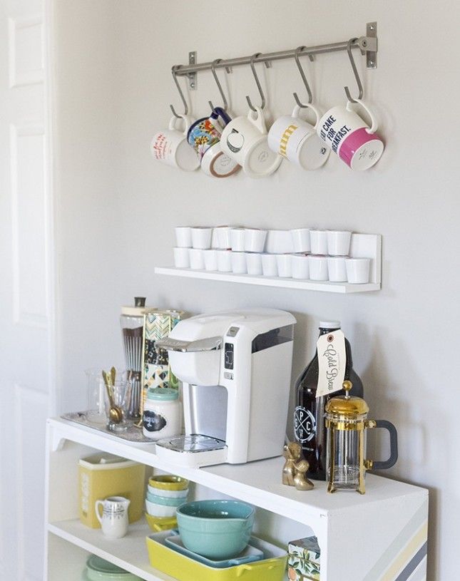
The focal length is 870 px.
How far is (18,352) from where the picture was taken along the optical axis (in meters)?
3.00

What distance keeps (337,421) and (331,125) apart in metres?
0.61

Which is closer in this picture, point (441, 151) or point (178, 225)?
point (441, 151)

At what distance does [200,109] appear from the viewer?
2258 millimetres

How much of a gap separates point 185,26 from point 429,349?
1101 millimetres

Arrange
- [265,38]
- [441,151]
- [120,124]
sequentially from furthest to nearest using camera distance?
[120,124]
[265,38]
[441,151]

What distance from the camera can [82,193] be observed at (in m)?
2.67

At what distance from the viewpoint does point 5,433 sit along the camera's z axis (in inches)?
122

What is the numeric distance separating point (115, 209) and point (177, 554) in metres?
1.04

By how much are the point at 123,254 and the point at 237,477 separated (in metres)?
0.96

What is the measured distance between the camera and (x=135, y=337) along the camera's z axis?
2.32 meters

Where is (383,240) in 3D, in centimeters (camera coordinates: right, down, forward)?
(32, -10, 182)

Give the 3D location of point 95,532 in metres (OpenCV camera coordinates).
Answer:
(-0.36, 0.65, 2.34)

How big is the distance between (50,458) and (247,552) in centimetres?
64

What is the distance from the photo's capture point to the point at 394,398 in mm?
1822

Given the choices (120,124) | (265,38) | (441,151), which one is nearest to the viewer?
(441,151)

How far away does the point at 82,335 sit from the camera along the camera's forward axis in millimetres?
2711

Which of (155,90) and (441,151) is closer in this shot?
(441,151)

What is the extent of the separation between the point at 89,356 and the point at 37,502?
24.8 inches

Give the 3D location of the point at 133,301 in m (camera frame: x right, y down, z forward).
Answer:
(-0.28, 0.03, 2.55)

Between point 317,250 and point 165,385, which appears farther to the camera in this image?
point 165,385

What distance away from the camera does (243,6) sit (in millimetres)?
2100

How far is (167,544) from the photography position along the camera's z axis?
2084 millimetres
